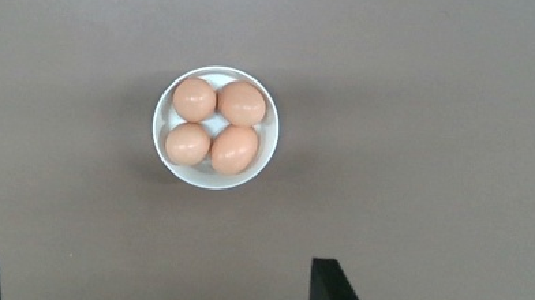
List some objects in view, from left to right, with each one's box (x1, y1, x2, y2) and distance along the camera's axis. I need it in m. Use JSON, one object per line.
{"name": "white bowl", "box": [153, 65, 278, 190], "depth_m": 0.521}
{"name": "brown egg", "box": [165, 123, 212, 165], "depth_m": 0.498}
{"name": "brown egg", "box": [172, 78, 217, 123], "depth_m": 0.493}
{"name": "brown egg", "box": [210, 125, 258, 175], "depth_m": 0.503}
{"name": "brown egg", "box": [218, 82, 266, 127], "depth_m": 0.498}

